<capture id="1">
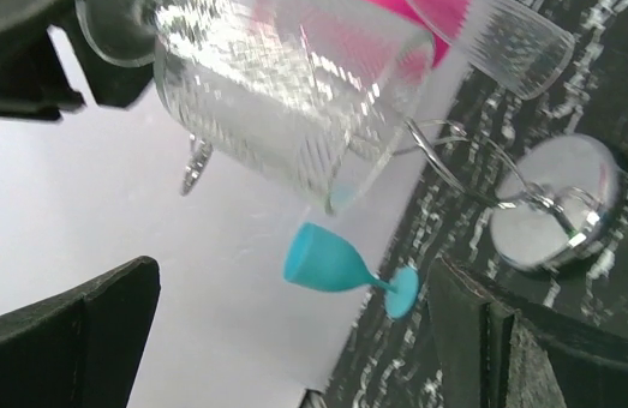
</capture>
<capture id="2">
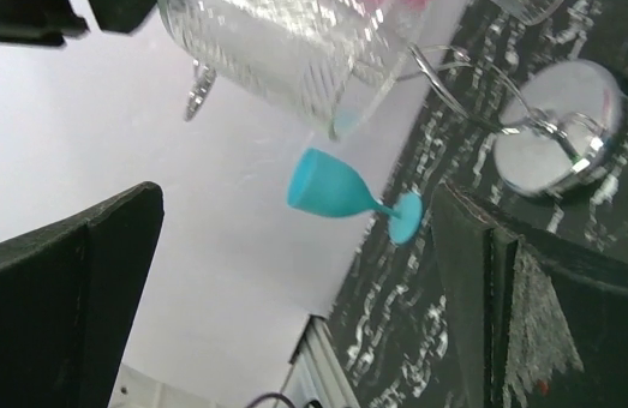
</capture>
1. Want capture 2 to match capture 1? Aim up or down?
up
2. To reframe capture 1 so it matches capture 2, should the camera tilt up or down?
down
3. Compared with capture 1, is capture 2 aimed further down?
yes
